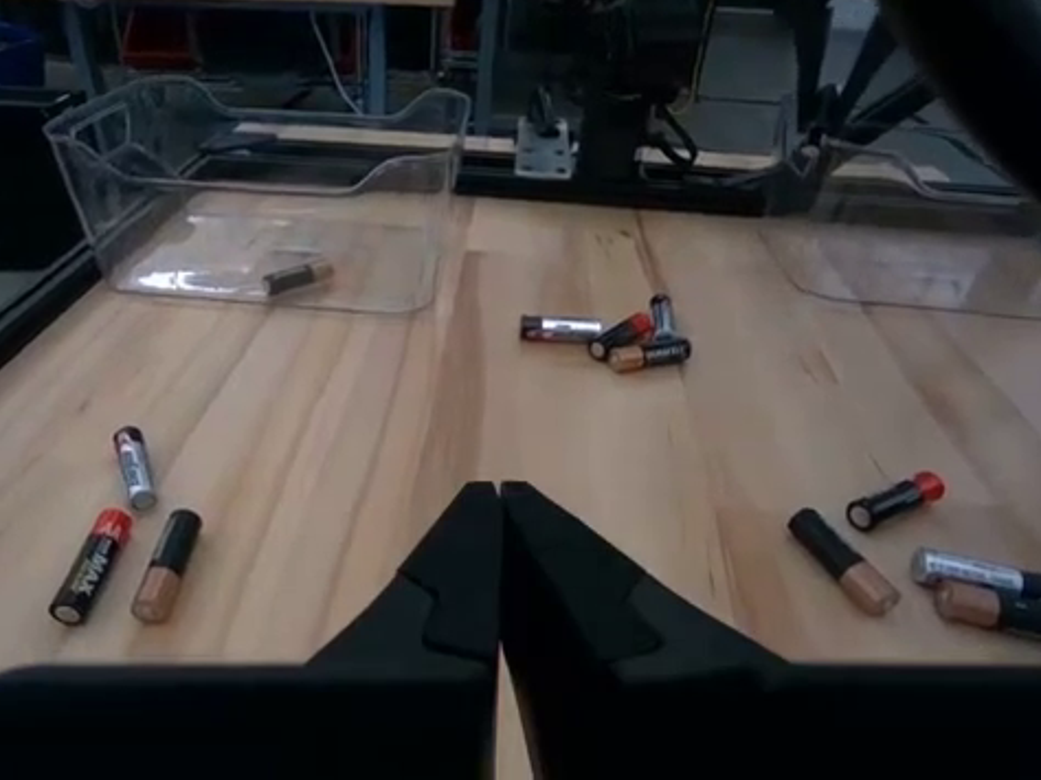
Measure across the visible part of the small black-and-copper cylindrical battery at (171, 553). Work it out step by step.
True span ≈ 4.8 cm
Endpoints: (146, 620), (187, 511)
Apparent span = √((187 - 146)² + (620 - 511)²) = 116 px
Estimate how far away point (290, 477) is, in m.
0.33
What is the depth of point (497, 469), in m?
0.34
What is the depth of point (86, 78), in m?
2.90
